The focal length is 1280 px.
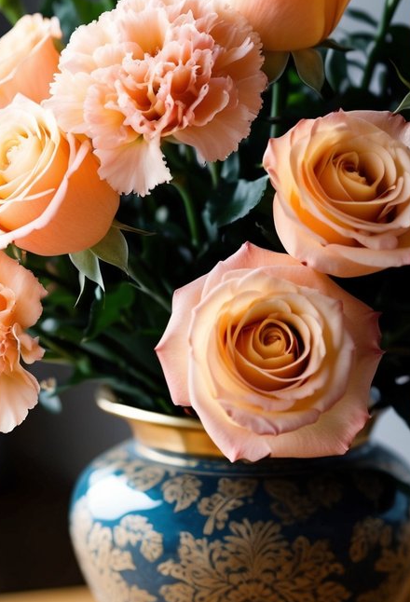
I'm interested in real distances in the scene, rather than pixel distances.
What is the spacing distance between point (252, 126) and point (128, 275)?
0.10 meters

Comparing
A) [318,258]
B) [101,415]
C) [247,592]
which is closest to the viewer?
[318,258]

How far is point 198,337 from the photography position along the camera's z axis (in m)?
0.56

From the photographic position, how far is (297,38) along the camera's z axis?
610 mm

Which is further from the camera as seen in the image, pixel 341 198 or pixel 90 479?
pixel 90 479

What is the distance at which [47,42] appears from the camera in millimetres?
651

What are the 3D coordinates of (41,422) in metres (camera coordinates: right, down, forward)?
(-0.36, 0.26, 2.82)

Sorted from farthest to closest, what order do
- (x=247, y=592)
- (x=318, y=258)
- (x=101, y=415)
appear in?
1. (x=101, y=415)
2. (x=247, y=592)
3. (x=318, y=258)

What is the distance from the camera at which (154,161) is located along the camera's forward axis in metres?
0.57

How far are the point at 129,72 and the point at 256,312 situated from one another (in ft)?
0.40

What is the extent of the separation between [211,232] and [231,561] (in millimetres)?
179

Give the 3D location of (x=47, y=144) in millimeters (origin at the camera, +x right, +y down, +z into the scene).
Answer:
(-72, -71, 584)

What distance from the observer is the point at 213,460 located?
0.72 meters

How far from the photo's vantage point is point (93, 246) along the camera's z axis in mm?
606

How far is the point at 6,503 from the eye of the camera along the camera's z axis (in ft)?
9.25

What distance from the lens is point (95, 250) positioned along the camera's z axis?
608mm

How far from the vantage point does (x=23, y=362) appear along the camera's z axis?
64 cm

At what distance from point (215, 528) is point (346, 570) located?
0.25 feet

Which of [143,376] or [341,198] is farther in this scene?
[143,376]

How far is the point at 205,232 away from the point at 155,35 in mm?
144

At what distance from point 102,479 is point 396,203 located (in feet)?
0.94

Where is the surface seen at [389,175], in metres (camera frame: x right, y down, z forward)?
(0.08, -0.06, 0.57)

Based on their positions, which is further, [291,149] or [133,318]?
[133,318]
